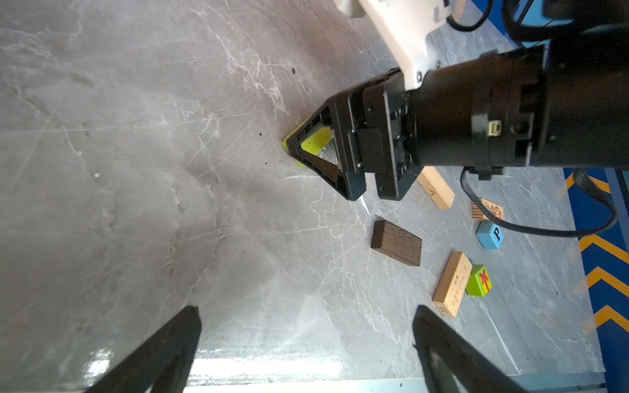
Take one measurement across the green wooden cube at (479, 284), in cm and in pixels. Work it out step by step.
Physical span: about 3.9 cm
Edge pixels: (476, 296), (485, 266)
Span in the image = sqrt((485 - 476)^2 + (296 - 266)^2) = 31 px
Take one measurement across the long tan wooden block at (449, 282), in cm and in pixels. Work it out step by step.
Physical span: about 3.1 cm
Edge pixels: (440, 279), (465, 288)
Span in the image = sqrt((465 - 440)^2 + (288 - 279)^2) = 27 px
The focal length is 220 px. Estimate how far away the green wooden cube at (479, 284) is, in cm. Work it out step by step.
Distance = focal length * physical span / span in the image = 220 * 3.9 / 31 = 27.7 cm
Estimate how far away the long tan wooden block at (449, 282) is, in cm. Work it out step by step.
Distance = focal length * physical span / span in the image = 220 * 3.1 / 27 = 25.3 cm
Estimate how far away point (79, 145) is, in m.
0.14
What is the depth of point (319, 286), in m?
0.20
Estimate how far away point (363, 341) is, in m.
0.21
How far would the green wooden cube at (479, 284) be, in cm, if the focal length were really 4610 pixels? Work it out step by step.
Distance = focal length * physical span / span in the image = 4610 * 3.9 / 31 = 580.0 cm
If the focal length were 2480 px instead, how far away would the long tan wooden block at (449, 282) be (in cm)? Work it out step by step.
Distance = focal length * physical span / span in the image = 2480 * 3.1 / 27 = 284.7 cm
